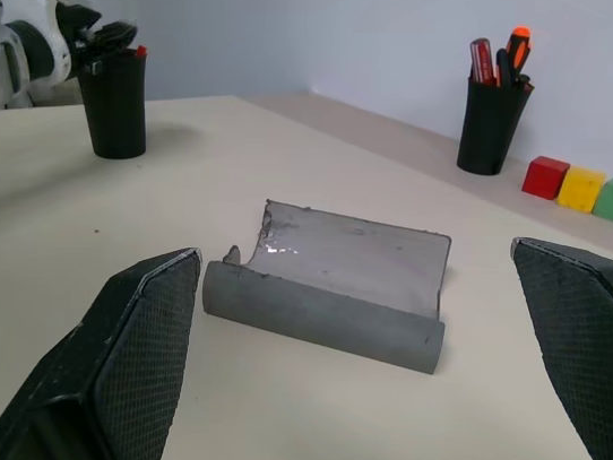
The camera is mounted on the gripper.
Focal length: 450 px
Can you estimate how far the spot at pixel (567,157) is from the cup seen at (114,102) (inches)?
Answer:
approx 22.8 inches
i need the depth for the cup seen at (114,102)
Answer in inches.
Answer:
The depth is 19.0 inches.
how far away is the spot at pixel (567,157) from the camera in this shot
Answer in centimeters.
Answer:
The depth is 60.3 centimeters.
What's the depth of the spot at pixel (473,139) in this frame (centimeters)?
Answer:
It's 57.4 centimeters away.
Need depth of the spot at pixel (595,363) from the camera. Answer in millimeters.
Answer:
It's about 71 millimeters away.
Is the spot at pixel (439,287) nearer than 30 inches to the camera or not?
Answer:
yes
